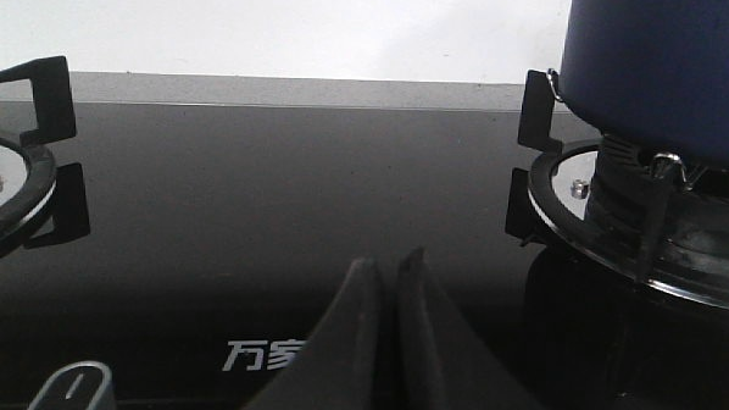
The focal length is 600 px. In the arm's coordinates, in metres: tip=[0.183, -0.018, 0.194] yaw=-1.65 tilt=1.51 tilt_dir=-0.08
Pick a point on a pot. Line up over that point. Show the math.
Pot: at (677, 46)
Spot straight below the gripper: below the image
Error right in the image ≈ 0.114 m
Error up in the image ≈ 0.138 m
Image right, in the arm's axes = (cos(yaw), sin(yaw)) = (cos(-1.65), sin(-1.65)) = (-0.079, -0.997)
Image up, in the arm's axes = (-sin(yaw), cos(yaw)) = (0.997, -0.079)
Move = error right × image right + error up × image up = 0.114 × (-0.079, -0.997) + 0.138 × (0.997, -0.079) = (0.129, -0.125) m
Goal = tip + move = (0.183, -0.018) + (0.129, -0.125) = (0.312, -0.143) m
Length of the move = √(0.129² + (-0.125)²) = 0.180 m
Already lined up (within 0.02 m)? 0.180 ≥ 0.02, so no
